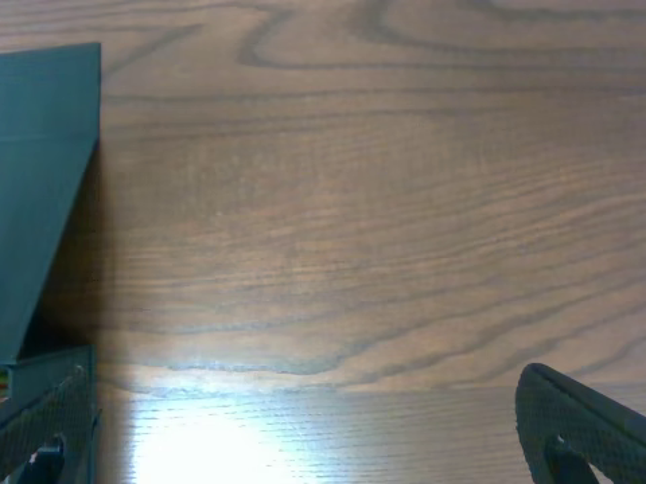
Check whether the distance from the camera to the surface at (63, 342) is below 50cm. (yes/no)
yes
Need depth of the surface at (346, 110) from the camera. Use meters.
approx. 0.322m
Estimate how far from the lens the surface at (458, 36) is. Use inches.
approx. 12.6in
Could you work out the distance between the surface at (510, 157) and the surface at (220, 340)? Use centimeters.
approx. 24.3cm
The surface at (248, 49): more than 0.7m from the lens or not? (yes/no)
no
